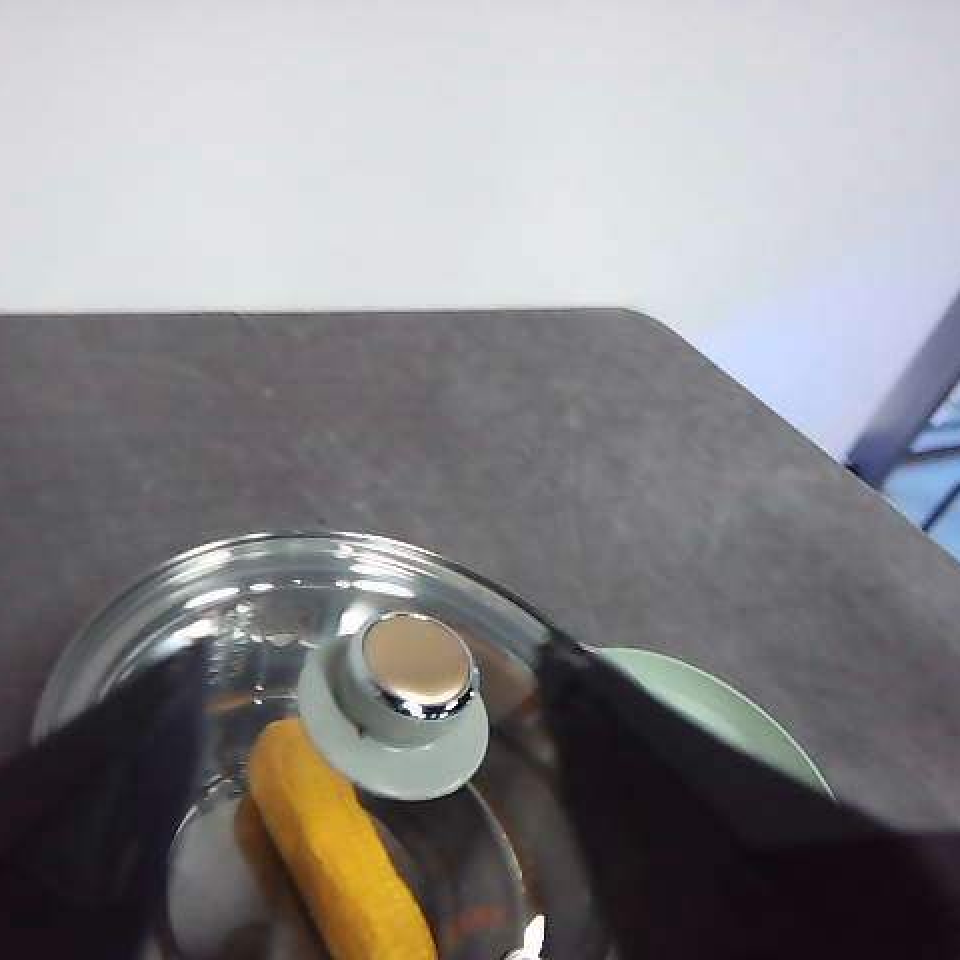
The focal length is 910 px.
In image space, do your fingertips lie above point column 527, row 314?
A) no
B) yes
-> A) no
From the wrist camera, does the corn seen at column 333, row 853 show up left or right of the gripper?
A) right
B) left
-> B) left
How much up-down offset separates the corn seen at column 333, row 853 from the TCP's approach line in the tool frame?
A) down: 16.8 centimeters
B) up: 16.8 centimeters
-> A) down: 16.8 centimeters
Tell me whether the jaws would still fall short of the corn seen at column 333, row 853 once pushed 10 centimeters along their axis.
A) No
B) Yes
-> B) Yes
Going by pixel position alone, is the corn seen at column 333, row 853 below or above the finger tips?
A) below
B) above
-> A) below
